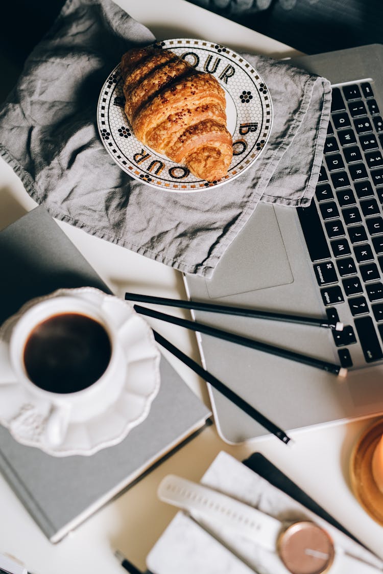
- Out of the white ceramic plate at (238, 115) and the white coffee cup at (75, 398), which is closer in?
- The white coffee cup.
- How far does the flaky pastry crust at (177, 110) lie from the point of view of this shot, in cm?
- 68.1 centimeters.
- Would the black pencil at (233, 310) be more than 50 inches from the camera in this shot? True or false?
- False.
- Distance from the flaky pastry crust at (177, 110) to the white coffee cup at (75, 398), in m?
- 0.277 meters.
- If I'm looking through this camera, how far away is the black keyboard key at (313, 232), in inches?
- 28.0 inches.
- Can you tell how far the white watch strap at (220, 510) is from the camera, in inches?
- 24.4 inches.
